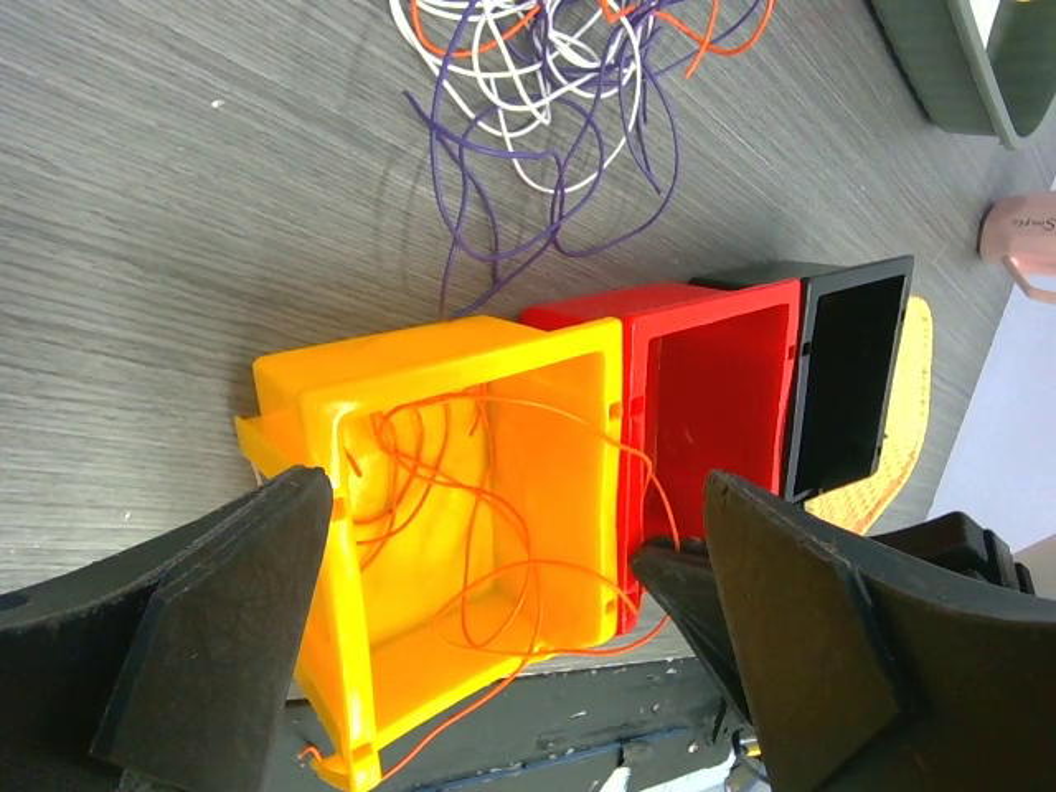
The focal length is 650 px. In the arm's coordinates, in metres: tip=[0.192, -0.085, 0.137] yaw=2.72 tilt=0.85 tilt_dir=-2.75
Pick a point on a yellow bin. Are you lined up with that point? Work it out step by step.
Yellow bin: at (383, 667)
Spot straight below the gripper: (308, 368)
Gap right in the image ~ 0.015 m
Gap up in the image ~ -0.137 m
Image right, in the arm's axes = (cos(yaw), sin(yaw)) = (cos(2.72), sin(2.72)) = (-0.912, 0.409)
Image up, in the arm's axes = (-sin(yaw), cos(yaw)) = (-0.409, -0.912)
Move = gap right * image right + gap up * image up = 0.015 * (-0.912, 0.409) + (-0.137) * (-0.409, -0.912) = (0.042, 0.131) m
New position = tip + move = (0.192, -0.085) + (0.042, 0.131) = (0.234, 0.046) m
Length of the move = sqrt(0.042**2 + 0.131**2) = 0.138 m
Lined up (within 0.02 m)? 0.138 >= 0.02, so no
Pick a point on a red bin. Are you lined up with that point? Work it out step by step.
Red bin: at (710, 353)
Spot straight below the gripper: (308, 368)
Gap right in the image ~ 0.202 m
Gap up in the image ~ -0.017 m (as if seen from straight overhead; perspective puts the point's pixel above the landing spot)
Image right, in the arm's axes = (cos(yaw), sin(yaw)) = (cos(2.72), sin(2.72)) = (-0.912, 0.409)
Image up, in the arm's axes = (-sin(yaw), cos(yaw)) = (-0.409, -0.912)
Move = gap right * image right + gap up * image up = 0.202 * (-0.912, 0.409) + (-0.017) * (-0.409, -0.912) = (-0.177, 0.098) m
New position = tip + move = (0.192, -0.085) + (-0.177, 0.098) = (0.015, 0.013) m
Length of the move = sqrt((-0.177)**2 + 0.098**2) = 0.202 m
Lined up (within 0.02 m)? 0.202 >= 0.02, so no
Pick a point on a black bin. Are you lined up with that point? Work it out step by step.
Black bin: at (852, 320)
Spot straight below the gripper: (308, 368)
Gap right in the image ~ 0.321 m
Gap up in the image ~ -0.009 m (as if seen from straight overhead; perspective puts the point's pixel above the landing spot)
Image right, in the arm's axes = (cos(yaw), sin(yaw)) = (cos(2.72), sin(2.72)) = (-0.912, 0.409)
Image up, in the arm's axes = (-sin(yaw), cos(yaw)) = (-0.409, -0.912)
Move = gap right * image right + gap up * image up = 0.321 * (-0.912, 0.409) + (-0.009) * (-0.409, -0.912) = (-0.289, 0.139) m
New position = tip + move = (0.192, -0.085) + (-0.289, 0.139) = (-0.097, 0.054) m
Length of the move = sqrt((-0.289)**2 + 0.139**2) = 0.321 m
Lined up (within 0.02 m)? 0.321 >= 0.02, so no
